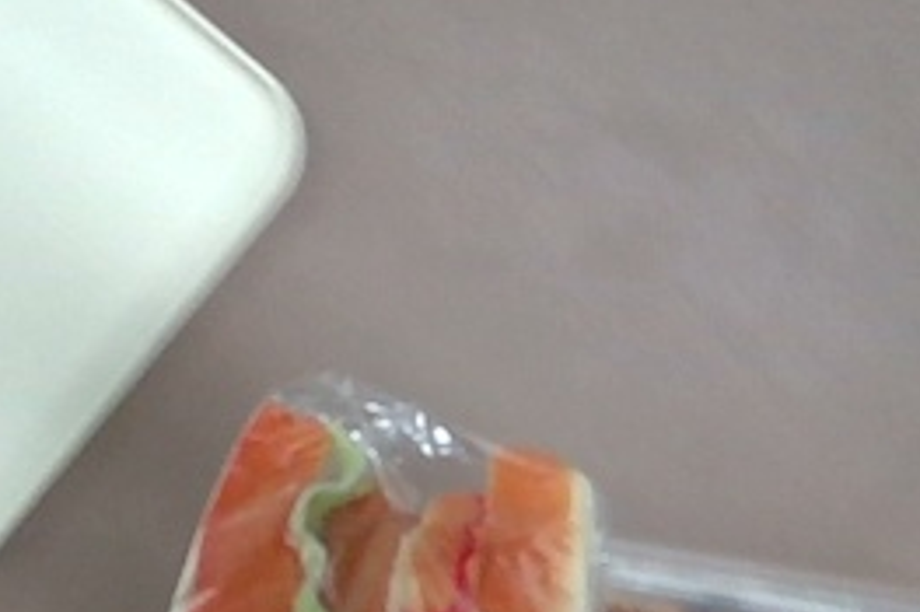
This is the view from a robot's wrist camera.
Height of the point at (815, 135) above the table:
0.0 centimetres.
